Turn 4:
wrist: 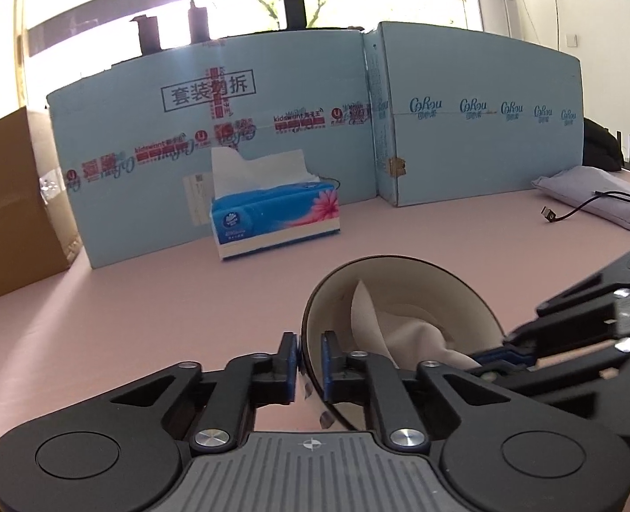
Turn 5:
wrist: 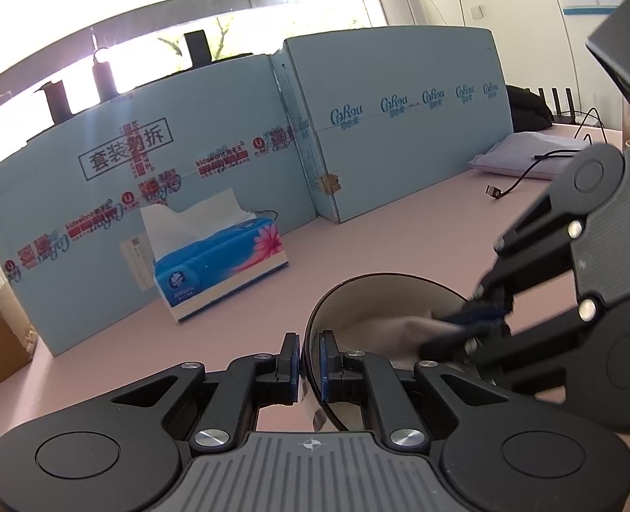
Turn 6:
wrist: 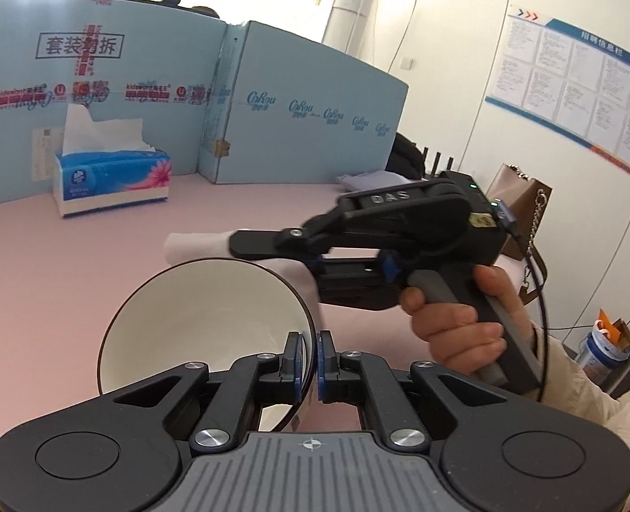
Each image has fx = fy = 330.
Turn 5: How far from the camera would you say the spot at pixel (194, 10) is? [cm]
around 181 cm

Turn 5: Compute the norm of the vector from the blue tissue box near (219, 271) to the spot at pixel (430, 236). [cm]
around 25 cm

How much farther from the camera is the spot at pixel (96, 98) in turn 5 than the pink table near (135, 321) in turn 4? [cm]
10 cm

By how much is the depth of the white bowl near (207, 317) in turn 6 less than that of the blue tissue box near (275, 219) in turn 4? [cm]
22 cm

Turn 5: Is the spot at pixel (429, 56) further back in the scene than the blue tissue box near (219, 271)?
yes

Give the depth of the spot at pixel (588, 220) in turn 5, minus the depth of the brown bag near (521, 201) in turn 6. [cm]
-48 cm

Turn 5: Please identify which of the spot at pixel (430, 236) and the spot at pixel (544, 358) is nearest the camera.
the spot at pixel (544, 358)

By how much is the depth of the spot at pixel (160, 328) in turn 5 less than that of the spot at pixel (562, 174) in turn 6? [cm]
122 cm

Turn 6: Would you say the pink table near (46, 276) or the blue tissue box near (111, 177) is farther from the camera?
the blue tissue box

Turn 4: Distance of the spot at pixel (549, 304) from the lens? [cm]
around 14 cm

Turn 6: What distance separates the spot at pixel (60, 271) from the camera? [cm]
around 24 cm

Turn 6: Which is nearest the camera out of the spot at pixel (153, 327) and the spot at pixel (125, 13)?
the spot at pixel (153, 327)

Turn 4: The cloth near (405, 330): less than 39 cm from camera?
yes

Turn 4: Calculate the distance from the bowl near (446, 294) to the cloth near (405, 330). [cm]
around 3 cm

